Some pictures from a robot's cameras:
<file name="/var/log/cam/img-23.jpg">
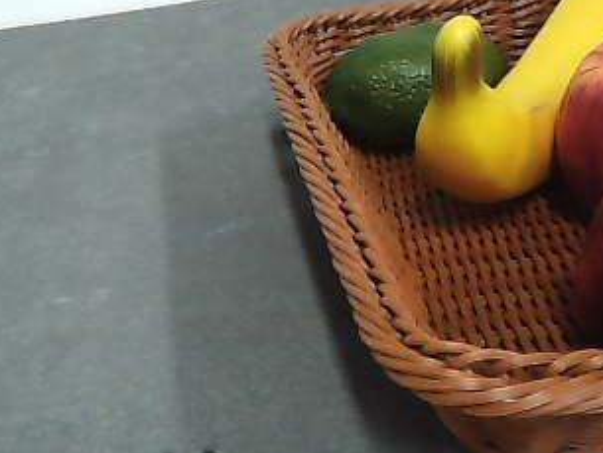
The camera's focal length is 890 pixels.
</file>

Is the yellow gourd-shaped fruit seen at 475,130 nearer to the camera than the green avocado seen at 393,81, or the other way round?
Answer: yellow gourd-shaped fruit
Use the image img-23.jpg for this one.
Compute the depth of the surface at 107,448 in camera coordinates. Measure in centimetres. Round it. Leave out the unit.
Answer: 29
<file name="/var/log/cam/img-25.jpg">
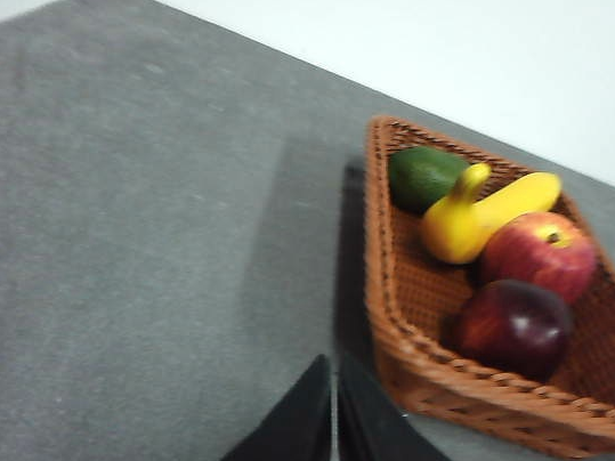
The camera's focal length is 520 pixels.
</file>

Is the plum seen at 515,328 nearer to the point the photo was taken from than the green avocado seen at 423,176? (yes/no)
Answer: yes
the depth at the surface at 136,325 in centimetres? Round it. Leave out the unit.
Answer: 27
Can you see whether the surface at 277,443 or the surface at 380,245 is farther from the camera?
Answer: surface at 380,245
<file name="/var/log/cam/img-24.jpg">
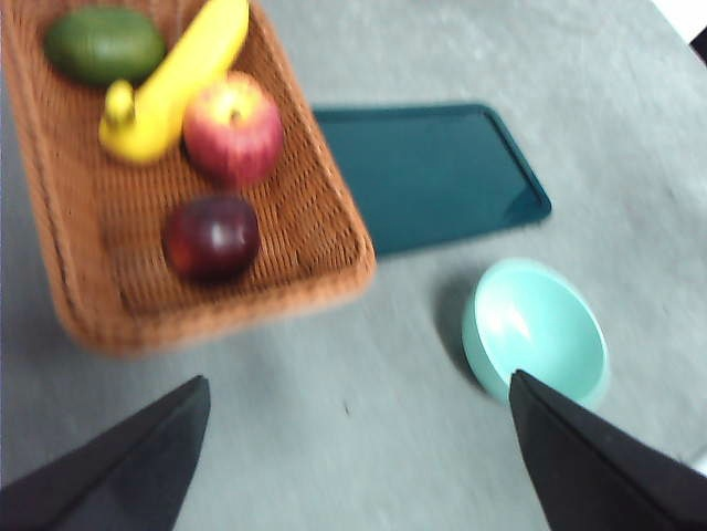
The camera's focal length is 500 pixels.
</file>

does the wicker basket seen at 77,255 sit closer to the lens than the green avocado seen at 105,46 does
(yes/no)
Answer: yes
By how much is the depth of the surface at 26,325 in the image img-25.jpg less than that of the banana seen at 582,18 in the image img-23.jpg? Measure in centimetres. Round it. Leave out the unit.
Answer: 16
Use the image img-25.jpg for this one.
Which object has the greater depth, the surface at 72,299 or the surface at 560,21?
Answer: surface at 560,21
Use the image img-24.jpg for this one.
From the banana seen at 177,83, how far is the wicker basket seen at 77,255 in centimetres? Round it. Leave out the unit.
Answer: 15
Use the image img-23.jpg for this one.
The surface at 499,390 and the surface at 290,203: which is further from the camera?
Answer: surface at 290,203
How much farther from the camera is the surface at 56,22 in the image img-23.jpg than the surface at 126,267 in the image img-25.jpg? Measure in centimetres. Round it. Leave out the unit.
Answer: 41
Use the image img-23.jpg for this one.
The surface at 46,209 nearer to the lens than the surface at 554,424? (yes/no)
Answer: no
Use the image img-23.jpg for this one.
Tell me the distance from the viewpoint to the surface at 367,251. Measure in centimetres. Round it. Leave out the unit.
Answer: 27
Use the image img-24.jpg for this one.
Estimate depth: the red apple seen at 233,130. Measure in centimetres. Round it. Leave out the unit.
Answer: 35
